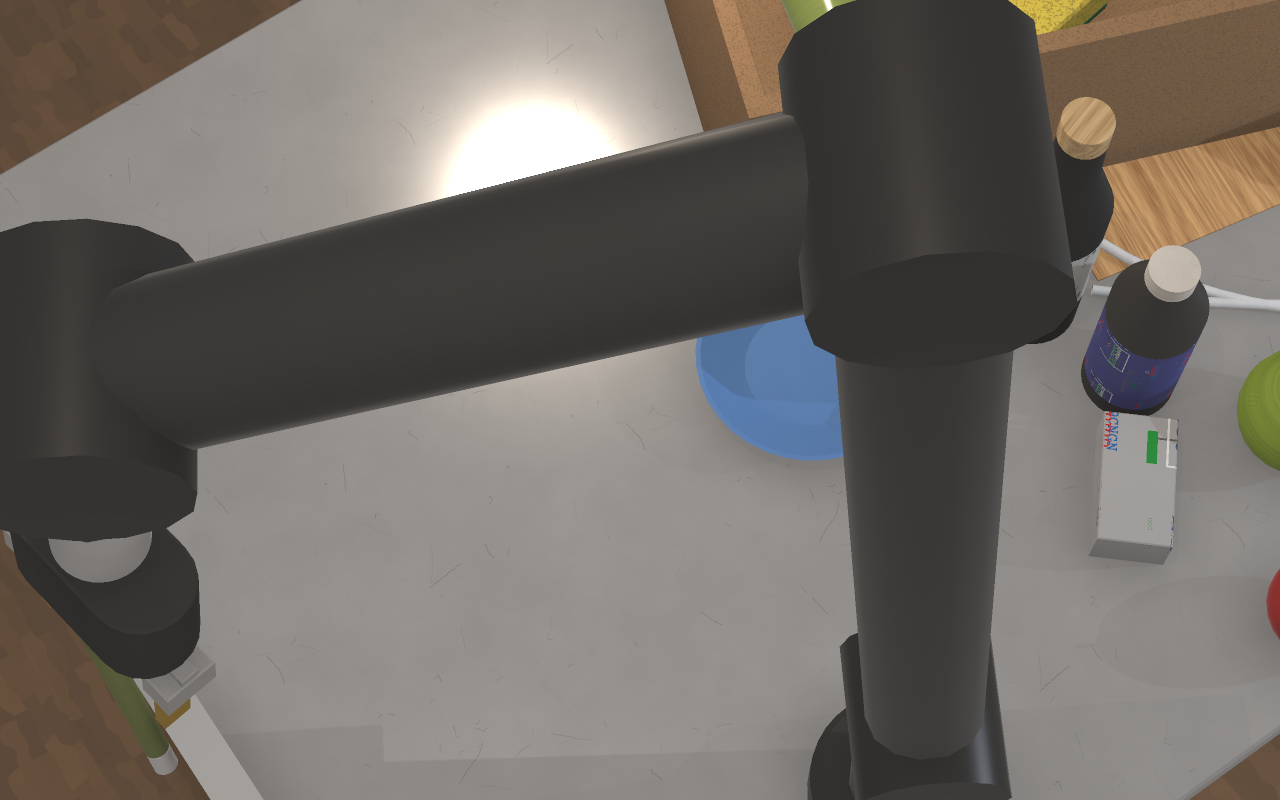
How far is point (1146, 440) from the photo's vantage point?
1518mm

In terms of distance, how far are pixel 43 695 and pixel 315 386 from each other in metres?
1.73

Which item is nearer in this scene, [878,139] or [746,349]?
[878,139]

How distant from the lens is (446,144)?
163.6 centimetres

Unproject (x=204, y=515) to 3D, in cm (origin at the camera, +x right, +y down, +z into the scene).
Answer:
(-26.7, 7.1, 153.5)

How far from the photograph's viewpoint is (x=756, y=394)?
1562mm

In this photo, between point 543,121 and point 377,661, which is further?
point 543,121

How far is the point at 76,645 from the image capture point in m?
2.47

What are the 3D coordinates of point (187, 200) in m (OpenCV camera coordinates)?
(-0.292, -0.129, 1.620)

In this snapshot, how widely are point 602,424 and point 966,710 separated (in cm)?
41.0

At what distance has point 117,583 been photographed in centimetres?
99.8

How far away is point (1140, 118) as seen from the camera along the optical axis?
5.168ft

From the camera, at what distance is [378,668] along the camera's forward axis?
1.50 metres

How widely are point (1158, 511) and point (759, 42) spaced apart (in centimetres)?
41.4

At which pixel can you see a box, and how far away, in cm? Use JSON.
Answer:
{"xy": [1134, 488], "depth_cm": 150.6}

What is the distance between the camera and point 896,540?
3.203 feet

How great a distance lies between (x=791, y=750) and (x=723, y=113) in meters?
0.39

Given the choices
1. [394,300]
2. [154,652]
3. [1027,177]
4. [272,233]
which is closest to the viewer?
[1027,177]
